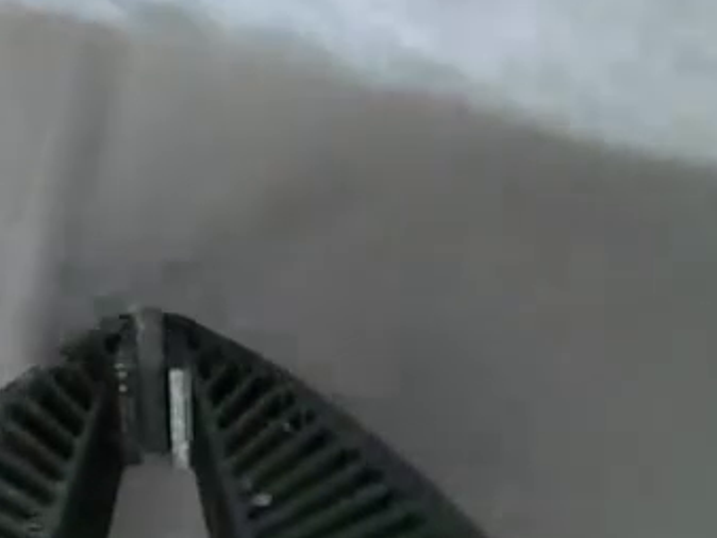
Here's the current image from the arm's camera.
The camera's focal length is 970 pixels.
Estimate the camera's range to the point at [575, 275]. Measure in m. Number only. 0.158
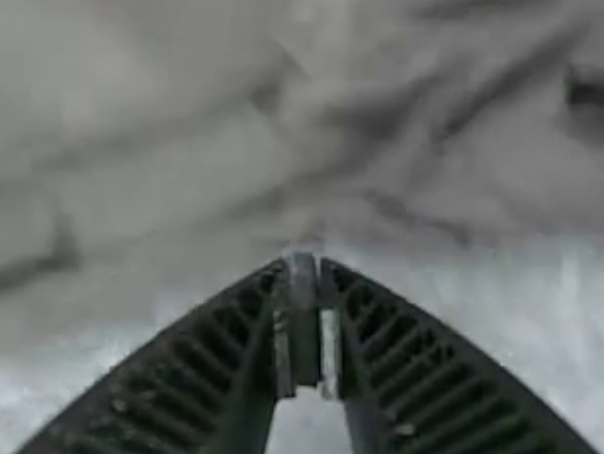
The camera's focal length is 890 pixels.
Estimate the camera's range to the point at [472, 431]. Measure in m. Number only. 0.095
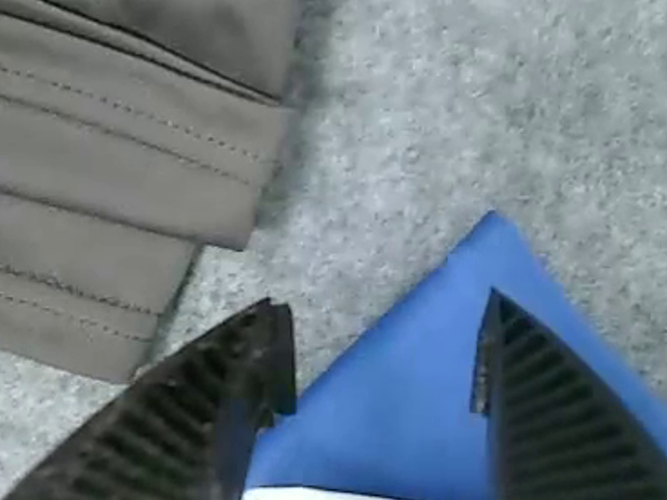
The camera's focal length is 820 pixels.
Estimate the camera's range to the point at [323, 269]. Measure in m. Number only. 0.204
